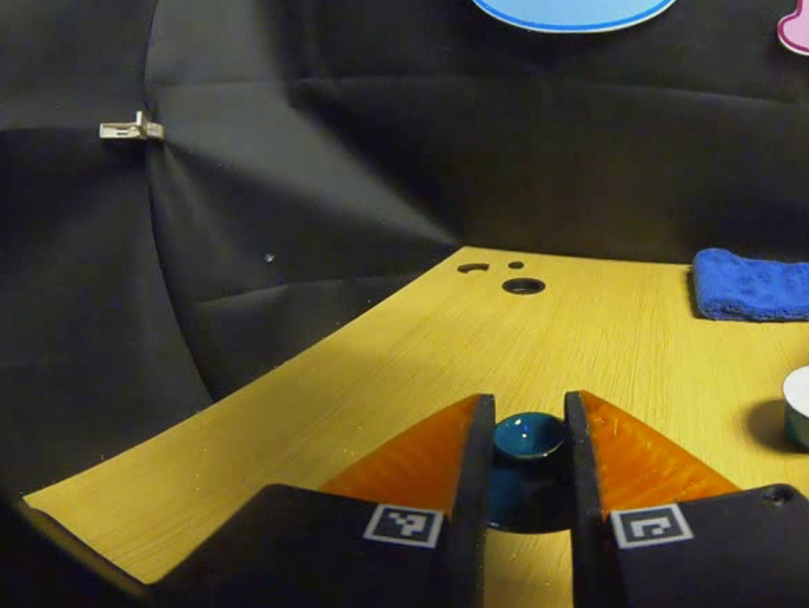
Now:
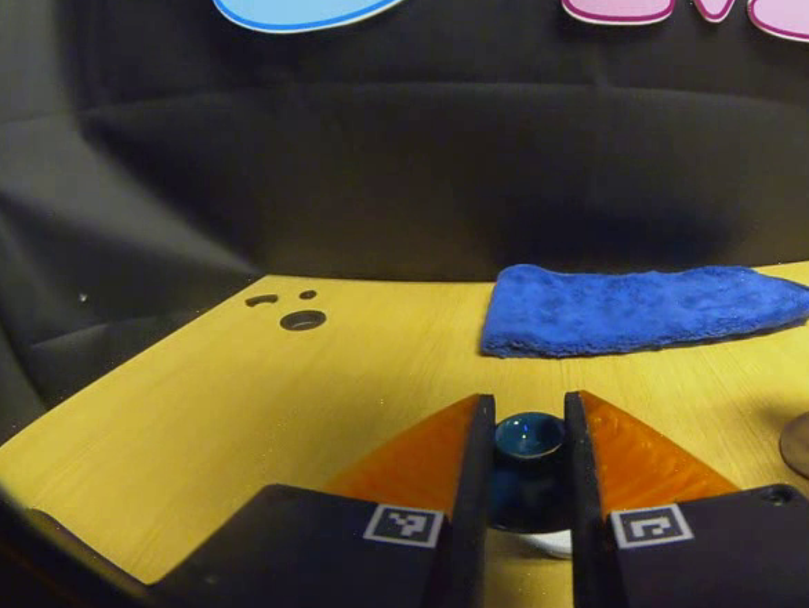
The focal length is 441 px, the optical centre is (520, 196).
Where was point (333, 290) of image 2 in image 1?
[538, 262]
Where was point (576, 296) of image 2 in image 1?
[762, 276]
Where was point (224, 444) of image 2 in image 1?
[491, 387]
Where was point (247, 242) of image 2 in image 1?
[451, 215]
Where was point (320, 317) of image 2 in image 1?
[539, 283]
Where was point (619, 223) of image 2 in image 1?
[799, 218]
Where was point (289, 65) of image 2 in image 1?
[539, 60]
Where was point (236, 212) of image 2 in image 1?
[460, 185]
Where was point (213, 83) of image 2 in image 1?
[458, 68]
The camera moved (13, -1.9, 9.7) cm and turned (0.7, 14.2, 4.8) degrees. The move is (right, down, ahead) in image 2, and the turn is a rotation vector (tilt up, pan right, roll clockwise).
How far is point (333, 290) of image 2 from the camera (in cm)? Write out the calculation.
In image 1: (538, 262)
Lens distortion: too large to triangulate
Depth ≈ 53.2 cm
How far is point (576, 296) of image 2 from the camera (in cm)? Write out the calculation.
In image 1: (762, 276)
Lens distortion: too large to triangulate
Depth ≈ 46.5 cm
